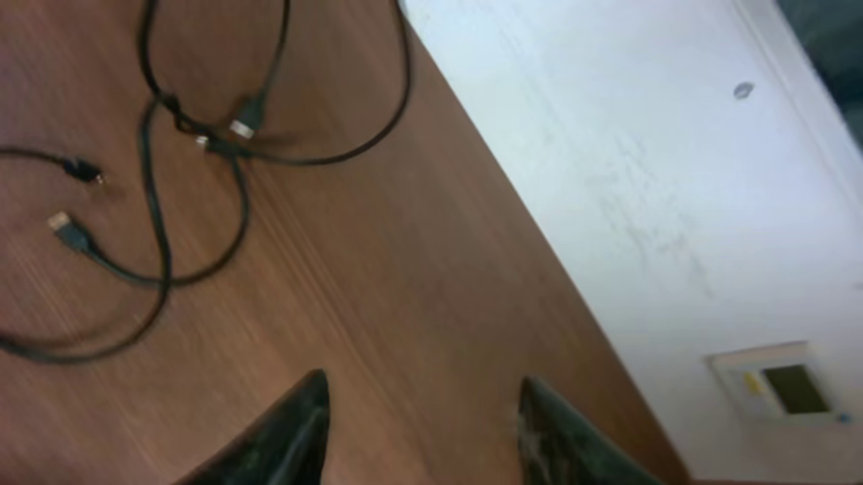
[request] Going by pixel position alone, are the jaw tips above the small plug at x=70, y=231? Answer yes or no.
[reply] no
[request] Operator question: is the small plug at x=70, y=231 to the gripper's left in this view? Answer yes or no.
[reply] yes
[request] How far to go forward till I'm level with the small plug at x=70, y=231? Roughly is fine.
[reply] 0.23 m
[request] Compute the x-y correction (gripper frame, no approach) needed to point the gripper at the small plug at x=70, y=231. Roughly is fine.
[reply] left by 0.28 m, down by 0.06 m
